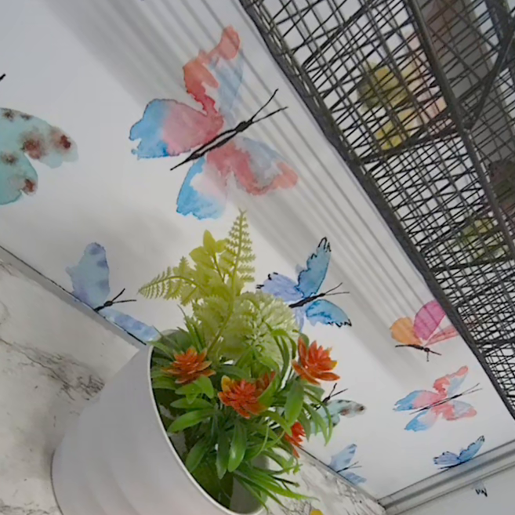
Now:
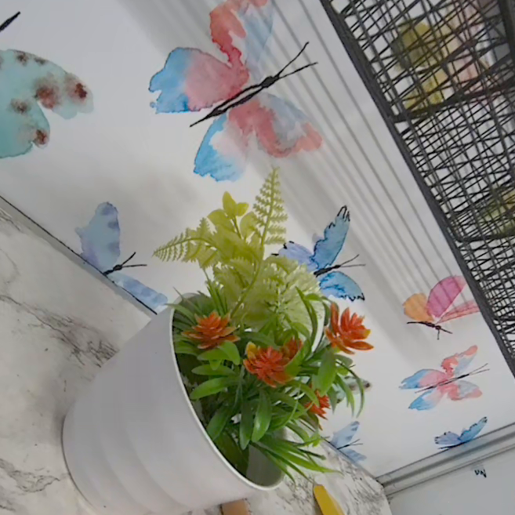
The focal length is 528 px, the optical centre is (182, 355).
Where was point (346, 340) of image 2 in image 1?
[313, 372]
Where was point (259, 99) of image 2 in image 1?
[235, 143]
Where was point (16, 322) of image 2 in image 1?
[7, 362]
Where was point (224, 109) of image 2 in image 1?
[202, 153]
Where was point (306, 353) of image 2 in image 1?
[277, 384]
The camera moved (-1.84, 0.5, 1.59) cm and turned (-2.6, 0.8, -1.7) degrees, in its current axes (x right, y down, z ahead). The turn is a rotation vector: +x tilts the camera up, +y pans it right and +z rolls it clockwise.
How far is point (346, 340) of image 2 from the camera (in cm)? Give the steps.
Match in image 1: (313, 372)
Lens distortion: small
Without the rotation = (313, 372) rotated by (2.6, -0.8, 1.7) degrees = (305, 352)
Parallax in x = 305 - 346 = -41 px
Pixels from centre = 305 - 182 = 123 px
Depth = (focal length * move right - pixels from centre * move ahead) / parallax = (528 * (-1.84) - 123 * 1.59) / (-41) = (-971.52 - 195.57) / (-41) = -1167.09 / (-41) = 28.5 cm
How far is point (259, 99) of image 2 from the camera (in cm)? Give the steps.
Match in image 1: (235, 143)
Lens distortion: small, but non-square pixels can throw off triangulation
Estimated depth: about 42.7 cm
